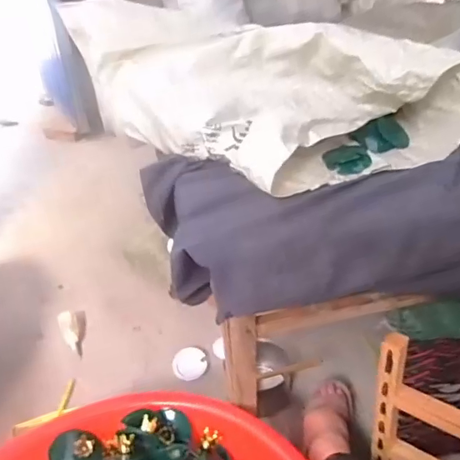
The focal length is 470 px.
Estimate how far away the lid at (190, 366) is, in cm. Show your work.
Opposite edges: (171, 364), (208, 364)
Real size ≈ 8.7 cm
Size in the image = 208 − 171 = 37 px
Depth = focal length × real size / size in the image = 470 × 8.7 / 37 = 110.5 cm
